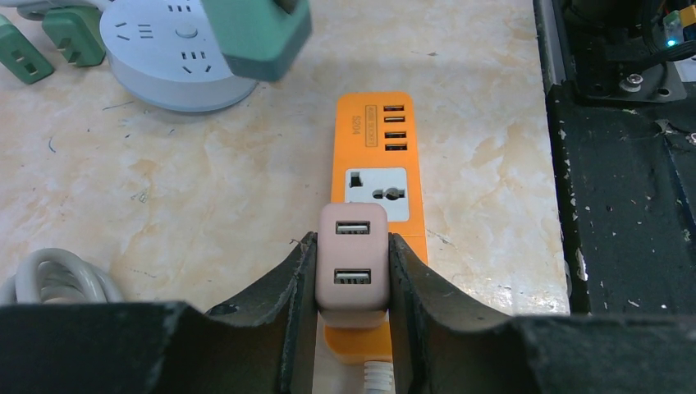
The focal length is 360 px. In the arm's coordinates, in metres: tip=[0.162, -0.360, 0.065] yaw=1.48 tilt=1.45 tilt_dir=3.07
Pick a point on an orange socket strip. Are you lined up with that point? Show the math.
Orange socket strip: at (375, 144)
Spot straight below the gripper: (353, 243)
Error right in the picture ≈ 0.010 m
Error up in the picture ≈ 0.073 m
Picture right, in the arm's axes = (cos(yaw), sin(yaw)) = (cos(1.48), sin(1.48)) = (0.091, 0.996)
Picture up, in the arm's axes = (-sin(yaw), cos(yaw)) = (-0.996, 0.091)
Move = error right · picture right + error up · picture up = 0.010 · (0.091, 0.996) + 0.073 · (-0.996, 0.091) = (-0.072, 0.017) m
Goal = tip + move = (0.162, -0.360) + (-0.072, 0.017) = (0.090, -0.343) m
Length of the move = √((-0.072)² + 0.017²) = 0.074 m
Lined up (within 0.02 m)? 0.074 ≥ 0.02, so no
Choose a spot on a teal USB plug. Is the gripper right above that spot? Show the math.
Teal USB plug: at (22, 59)
Spot straight below the gripper: (353, 243)
Error right in the picture ≈ -0.276 m
Error up in the picture ≈ 0.186 m
Picture right, in the arm's axes = (cos(yaw), sin(yaw)) = (cos(1.48), sin(1.48)) = (0.091, 0.996)
Picture up, in the arm's axes = (-sin(yaw), cos(yaw)) = (-0.996, 0.091)
Move = error right · picture right + error up · picture up = -0.276 · (0.091, 0.996) + 0.186 · (-0.996, 0.091) = (-0.210, -0.258) m
Goal = tip + move = (0.162, -0.360) + (-0.210, -0.258) = (-0.048, -0.618) m
Length of the move = √((-0.210)² + (-0.258)²) = 0.333 m
Lined up (within 0.02 m)? 0.333 ≥ 0.02, so no
